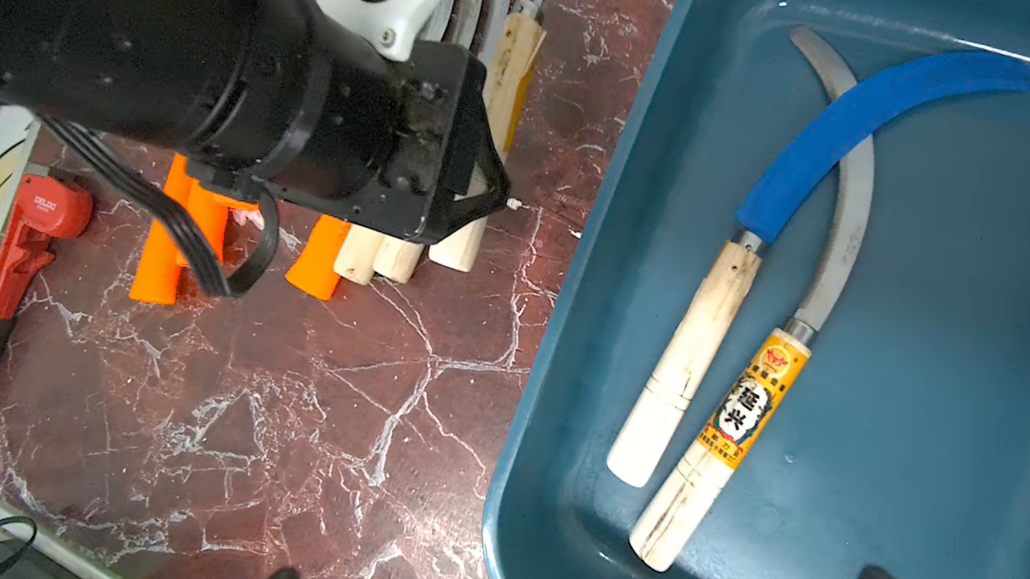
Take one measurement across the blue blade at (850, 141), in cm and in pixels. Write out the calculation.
Actual size ≈ 15.1 cm
Opposite edges: (739, 209), (997, 54)
Size in pixels = sqrt((997 - 739)^2 + (209 - 54)^2) = 301 px
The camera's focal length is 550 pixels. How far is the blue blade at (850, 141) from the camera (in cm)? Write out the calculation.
Distance from the camera = focal length * actual size / size in pixels = 550 * 15.1 / 301 = 27.6 cm
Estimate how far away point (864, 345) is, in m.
0.28
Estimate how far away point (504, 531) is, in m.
0.25
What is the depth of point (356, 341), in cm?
35.3
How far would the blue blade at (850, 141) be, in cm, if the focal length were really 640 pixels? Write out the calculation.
Distance from the camera = focal length * actual size / size in pixels = 640 * 15.1 / 301 = 32.1 cm
